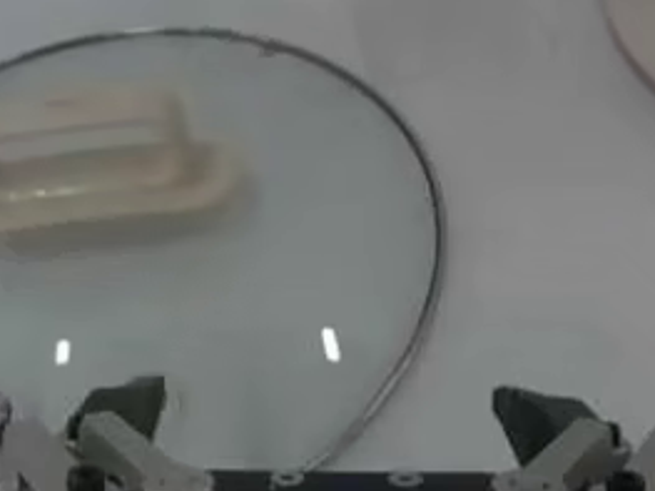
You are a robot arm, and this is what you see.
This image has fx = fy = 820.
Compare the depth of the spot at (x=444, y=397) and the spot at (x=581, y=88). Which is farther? spot at (x=581, y=88)
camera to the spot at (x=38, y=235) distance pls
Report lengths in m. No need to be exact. 0.34
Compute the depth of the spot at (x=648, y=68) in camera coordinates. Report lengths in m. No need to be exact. 0.38
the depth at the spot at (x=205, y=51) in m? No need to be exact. 0.42
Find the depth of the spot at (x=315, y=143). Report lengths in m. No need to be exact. 0.37
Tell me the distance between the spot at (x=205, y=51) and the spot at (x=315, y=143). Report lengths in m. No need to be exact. 0.09
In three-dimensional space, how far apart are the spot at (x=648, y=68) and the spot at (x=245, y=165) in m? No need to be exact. 0.19
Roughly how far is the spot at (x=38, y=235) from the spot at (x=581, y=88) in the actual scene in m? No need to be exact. 0.26
